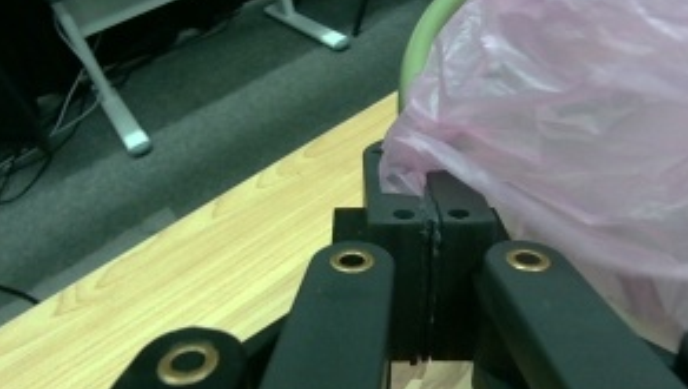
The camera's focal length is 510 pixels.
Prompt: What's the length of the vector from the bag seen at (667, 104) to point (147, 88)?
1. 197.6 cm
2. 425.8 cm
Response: 1. 197.6 cm

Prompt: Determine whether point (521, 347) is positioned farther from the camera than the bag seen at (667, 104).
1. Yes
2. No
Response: 2. No

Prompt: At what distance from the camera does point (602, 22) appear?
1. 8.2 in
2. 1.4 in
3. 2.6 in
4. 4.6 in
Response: 4. 4.6 in

